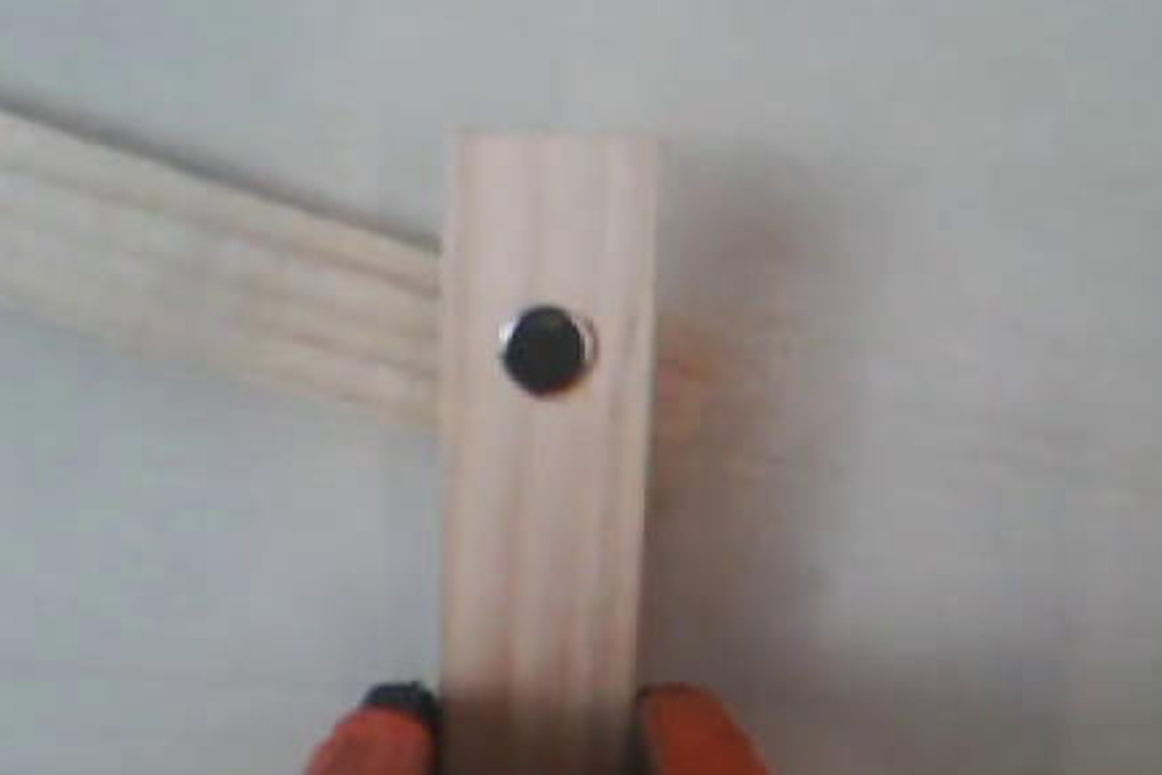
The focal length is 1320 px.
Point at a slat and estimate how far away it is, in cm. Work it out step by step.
Location: (554, 218)
Endpoints: (442, 633), (633, 636)
Apparent size = √((633 - 442)² + (636 - 633)²) = 191 px
True size ≈ 1.5 cm
Distance from the camera = focal length × true size / apparent size = 1320 × 1.5 / 191 = 10.4 cm
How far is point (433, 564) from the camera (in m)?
0.13
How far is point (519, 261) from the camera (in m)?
0.10
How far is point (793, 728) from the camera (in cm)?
13.9
